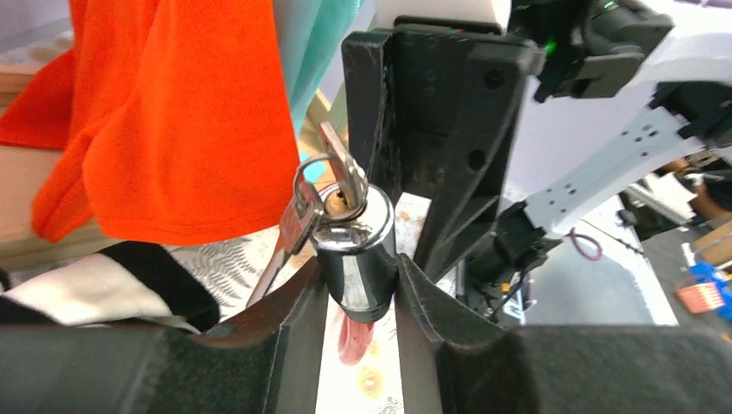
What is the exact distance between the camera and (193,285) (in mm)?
321

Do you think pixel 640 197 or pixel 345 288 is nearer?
pixel 345 288

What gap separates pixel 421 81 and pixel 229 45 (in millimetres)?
84

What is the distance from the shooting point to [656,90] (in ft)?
1.376

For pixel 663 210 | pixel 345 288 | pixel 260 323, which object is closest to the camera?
pixel 260 323

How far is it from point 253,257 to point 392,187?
303mm

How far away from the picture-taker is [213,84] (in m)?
0.160

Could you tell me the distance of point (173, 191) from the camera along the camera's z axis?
7.77 inches

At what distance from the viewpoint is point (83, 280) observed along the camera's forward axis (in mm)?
273

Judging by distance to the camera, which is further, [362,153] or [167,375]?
[362,153]

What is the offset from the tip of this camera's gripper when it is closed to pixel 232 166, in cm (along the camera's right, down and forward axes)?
(-6.5, -4.1, 3.5)

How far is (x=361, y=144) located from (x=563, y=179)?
412 millimetres

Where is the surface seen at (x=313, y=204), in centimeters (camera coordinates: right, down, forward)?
(-1.4, -0.2, 9.6)

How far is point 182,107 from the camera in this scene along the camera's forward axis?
172 mm

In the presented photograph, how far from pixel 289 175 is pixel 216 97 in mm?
52

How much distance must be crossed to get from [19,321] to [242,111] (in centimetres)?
22.3

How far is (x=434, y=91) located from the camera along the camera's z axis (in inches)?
6.75

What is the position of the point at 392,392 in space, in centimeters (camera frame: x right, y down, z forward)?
(2.9, 21.2, 43.1)

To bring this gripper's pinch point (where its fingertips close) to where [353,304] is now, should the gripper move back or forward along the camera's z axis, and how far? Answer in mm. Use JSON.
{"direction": "back", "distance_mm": 30}

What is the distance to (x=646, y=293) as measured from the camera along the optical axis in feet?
2.811

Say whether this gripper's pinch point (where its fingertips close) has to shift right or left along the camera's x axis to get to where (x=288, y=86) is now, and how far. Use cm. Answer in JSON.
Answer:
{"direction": "left", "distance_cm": 3.6}

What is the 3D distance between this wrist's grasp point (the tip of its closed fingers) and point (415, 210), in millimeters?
520

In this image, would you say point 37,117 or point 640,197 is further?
point 640,197

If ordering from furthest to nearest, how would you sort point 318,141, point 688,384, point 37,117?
point 318,141
point 37,117
point 688,384

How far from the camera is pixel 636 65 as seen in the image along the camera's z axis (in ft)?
0.781

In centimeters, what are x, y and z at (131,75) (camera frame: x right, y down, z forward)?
(-15.5, -8.9, 24.1)

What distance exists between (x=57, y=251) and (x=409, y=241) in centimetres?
44.4
